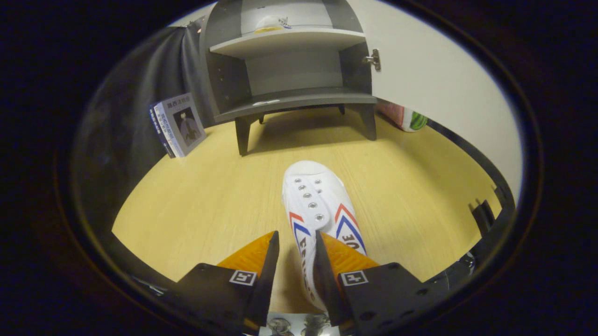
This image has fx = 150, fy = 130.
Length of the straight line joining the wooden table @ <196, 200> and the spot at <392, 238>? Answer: Straight line: 14 in.
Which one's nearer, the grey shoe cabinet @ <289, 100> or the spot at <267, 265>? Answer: That's the spot at <267, 265>.
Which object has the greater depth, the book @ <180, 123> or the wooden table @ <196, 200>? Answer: Farther: the book
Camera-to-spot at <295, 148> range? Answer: It's roughly 14 in from the lens.
